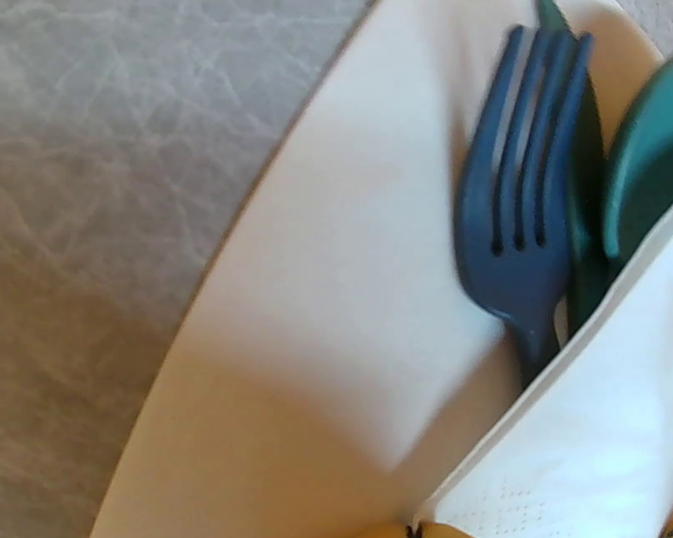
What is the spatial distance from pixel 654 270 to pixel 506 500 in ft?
0.164

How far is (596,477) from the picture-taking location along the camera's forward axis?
9.8 centimetres

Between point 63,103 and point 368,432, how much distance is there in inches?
2.67

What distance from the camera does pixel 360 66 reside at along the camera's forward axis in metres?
0.080

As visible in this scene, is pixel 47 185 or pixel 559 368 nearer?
pixel 47 185

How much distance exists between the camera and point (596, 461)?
0.319ft

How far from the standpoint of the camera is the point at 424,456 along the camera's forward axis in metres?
0.093

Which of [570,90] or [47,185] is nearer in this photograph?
[47,185]

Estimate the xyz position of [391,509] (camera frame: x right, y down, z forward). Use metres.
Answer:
(0.009, 0.042, 0.091)

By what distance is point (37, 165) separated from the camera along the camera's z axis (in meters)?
0.065

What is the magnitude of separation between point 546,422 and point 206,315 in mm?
60

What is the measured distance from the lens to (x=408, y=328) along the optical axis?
0.290 feet

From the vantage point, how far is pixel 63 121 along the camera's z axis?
66 mm

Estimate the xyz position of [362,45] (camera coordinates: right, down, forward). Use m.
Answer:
(0.003, -0.034, 0.079)

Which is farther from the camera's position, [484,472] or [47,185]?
[484,472]

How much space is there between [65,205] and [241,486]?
0.160 ft

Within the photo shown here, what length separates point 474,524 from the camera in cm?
9.2

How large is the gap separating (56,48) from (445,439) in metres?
0.088

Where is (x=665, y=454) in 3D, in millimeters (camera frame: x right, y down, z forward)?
(75, 43, 106)

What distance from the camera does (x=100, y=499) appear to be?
73 millimetres
